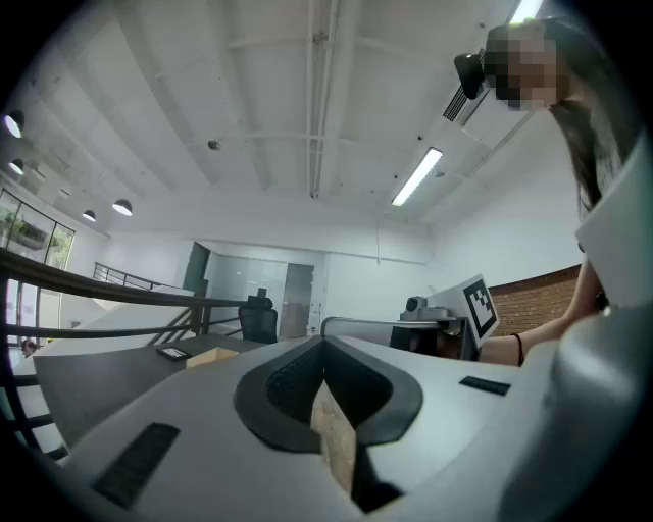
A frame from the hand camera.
measured depth of pixel column 416, row 211: 10.9 ft.
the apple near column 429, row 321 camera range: Not in view.
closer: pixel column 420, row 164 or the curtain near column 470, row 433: Curtain not found.
3D dist the container near column 212, row 356 to pixel column 219, row 165: 12.3 ft.
pixel column 336, row 124 z-depth: 5.6 ft.
